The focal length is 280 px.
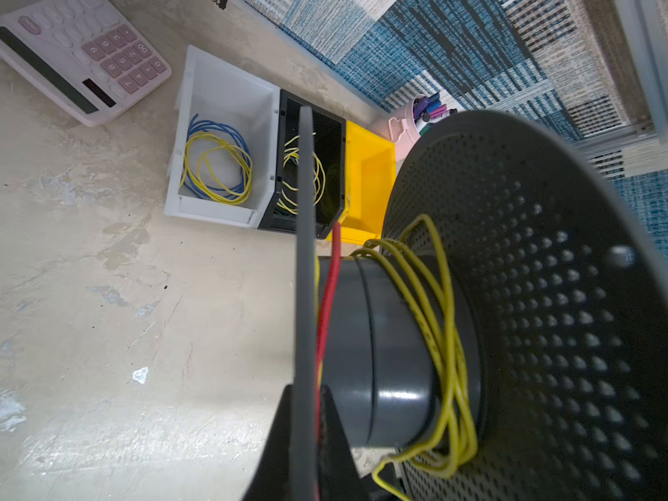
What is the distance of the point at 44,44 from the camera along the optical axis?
26.3cm

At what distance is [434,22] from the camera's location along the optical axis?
1.603 ft

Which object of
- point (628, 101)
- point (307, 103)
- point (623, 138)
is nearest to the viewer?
point (307, 103)

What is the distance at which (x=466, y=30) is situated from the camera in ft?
1.625

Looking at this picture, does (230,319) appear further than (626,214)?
Yes

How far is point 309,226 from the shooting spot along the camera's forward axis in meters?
0.066

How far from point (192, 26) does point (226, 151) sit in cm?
17.9

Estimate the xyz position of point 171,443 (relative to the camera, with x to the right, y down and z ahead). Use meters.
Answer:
(-0.200, 0.221, 0.333)

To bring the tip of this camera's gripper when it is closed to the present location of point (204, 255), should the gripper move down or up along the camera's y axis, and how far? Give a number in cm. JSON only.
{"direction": "up", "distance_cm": 4.2}

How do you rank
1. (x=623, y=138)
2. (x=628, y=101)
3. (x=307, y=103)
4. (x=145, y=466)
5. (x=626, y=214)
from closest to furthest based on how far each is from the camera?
(x=626, y=214) → (x=145, y=466) → (x=307, y=103) → (x=628, y=101) → (x=623, y=138)

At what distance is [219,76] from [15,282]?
0.307 m

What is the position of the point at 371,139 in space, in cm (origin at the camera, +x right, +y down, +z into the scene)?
(6.3, -18.3, 49.6)

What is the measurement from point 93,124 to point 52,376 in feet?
0.823

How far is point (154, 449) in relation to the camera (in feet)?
1.057

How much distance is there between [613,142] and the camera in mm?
677

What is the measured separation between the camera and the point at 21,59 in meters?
0.240

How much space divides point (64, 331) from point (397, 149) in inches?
22.25

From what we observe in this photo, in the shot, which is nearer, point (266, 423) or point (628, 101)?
point (266, 423)

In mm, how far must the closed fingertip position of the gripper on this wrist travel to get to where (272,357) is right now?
355

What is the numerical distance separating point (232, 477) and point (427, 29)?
0.727m

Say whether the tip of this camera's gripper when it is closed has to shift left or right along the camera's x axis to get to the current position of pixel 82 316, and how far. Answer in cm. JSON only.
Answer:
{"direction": "left", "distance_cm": 26.7}

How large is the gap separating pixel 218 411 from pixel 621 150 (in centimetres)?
93.9

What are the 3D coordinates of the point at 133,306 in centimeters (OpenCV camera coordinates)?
(-24.0, 6.3, 31.8)

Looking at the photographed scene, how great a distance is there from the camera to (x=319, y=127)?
45.1 centimetres

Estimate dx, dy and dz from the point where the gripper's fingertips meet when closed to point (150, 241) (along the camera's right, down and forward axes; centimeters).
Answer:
(-22.2, -5.8, 23.8)

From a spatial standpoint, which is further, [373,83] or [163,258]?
[373,83]

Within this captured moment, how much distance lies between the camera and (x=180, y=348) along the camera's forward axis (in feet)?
1.136
